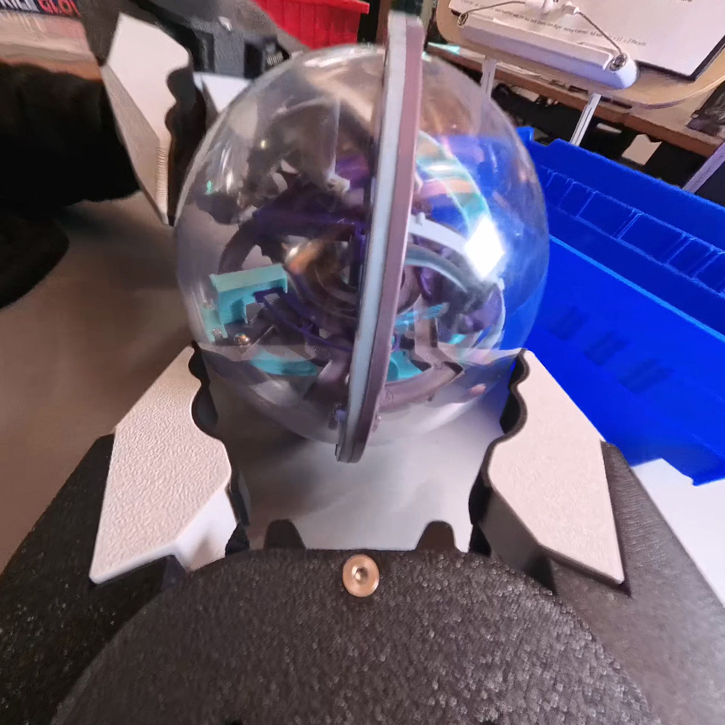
### Say the depth of the white table at column 353, row 490.
[A] 17.0 centimetres
[B] 32.3 centimetres
[C] 61.3 centimetres
[A]

### Compare the maze ball at column 353, row 243 with the point at column 506, row 355: which one is closer to the camera?
[A] the point at column 506, row 355
[B] the maze ball at column 353, row 243
[B]

### How far away from the viewer does the point at column 131, row 413 sit?
[A] 8.7 centimetres
[B] 5.0 centimetres
[C] 2.9 centimetres
[A]

